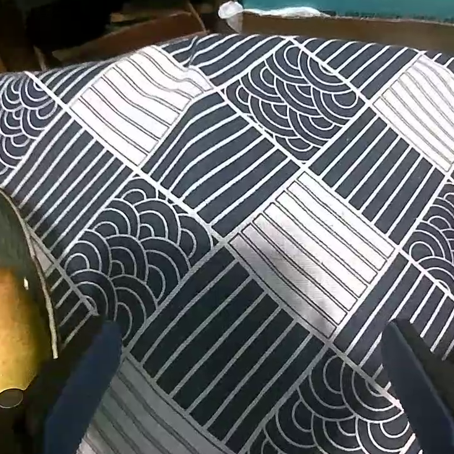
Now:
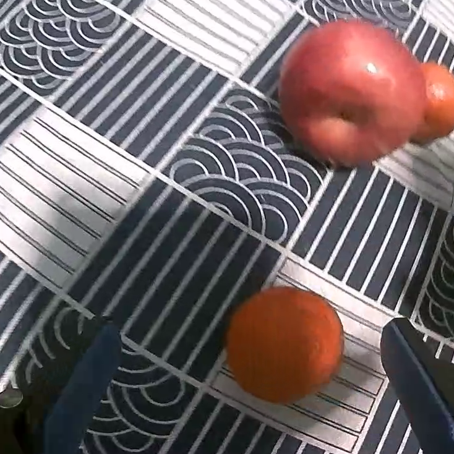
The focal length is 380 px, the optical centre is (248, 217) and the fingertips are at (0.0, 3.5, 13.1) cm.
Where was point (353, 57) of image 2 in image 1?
out of view
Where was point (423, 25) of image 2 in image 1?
out of view
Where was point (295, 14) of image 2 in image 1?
out of view
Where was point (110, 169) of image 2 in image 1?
[365, 240]
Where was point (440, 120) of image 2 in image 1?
out of view
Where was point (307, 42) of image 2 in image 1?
out of view
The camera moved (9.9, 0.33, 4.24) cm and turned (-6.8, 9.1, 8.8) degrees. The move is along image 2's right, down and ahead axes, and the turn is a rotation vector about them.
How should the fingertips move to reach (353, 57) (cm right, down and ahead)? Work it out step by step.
Same point in image 1: out of view, so can't triangulate
Estimated depth ≈ 14.1 cm
Right of the camera ≈ 4.3 cm
Down from the camera ≈ -6.5 cm
Offset = (right, down, depth) − fingertips = (4.3, -6.5, 14.1) − (0.0, 3.5, 13.1) = (4.3, -10.0, 1.0) cm
Is that point where the fingertips would close? no
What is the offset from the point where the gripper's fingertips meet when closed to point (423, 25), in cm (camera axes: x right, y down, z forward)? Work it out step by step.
Same point in image 1: out of view, so can't triangulate
Estimated depth ≈ 24.1 cm
Right of the camera ≈ 13.3 cm
Down from the camera ≈ -14.6 cm
Offset = (right, down, depth) − fingertips = (13.3, -14.6, 24.1) − (0.0, 3.5, 13.1) = (13.3, -18.1, 11.0) cm
Is that point where the fingertips would close? no
